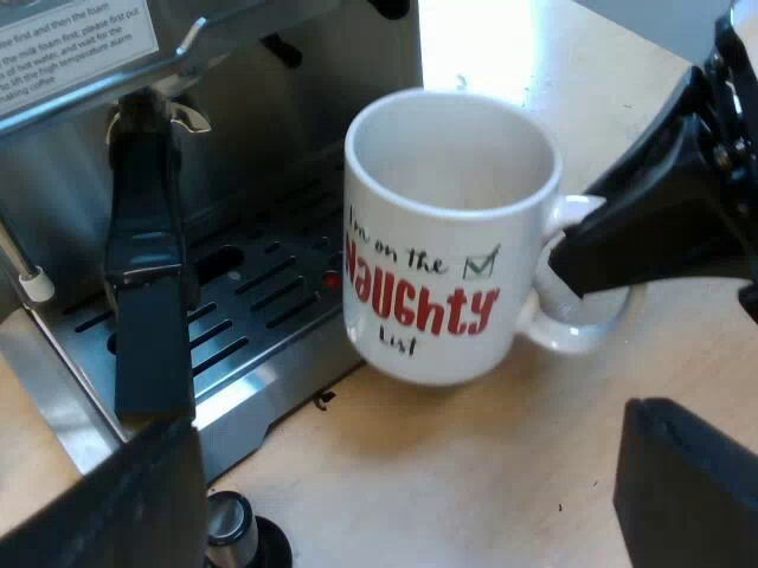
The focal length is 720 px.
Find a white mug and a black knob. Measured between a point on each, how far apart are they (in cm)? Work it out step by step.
White mug: pixel (445, 237), depth: about 24.6 cm
Black knob: pixel (231, 527), depth: about 30.6 cm
Gap across the image: about 14.6 cm
Depth gap = 30.6 - 24.6 = 6.0 cm
Distance = sqrt(gap across the image^2 + depth gap^2) = sqrt(14.6^2 + 6.0^2) = 15.8 cm
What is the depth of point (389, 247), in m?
0.261
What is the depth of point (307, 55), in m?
0.418
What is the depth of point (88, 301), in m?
0.396
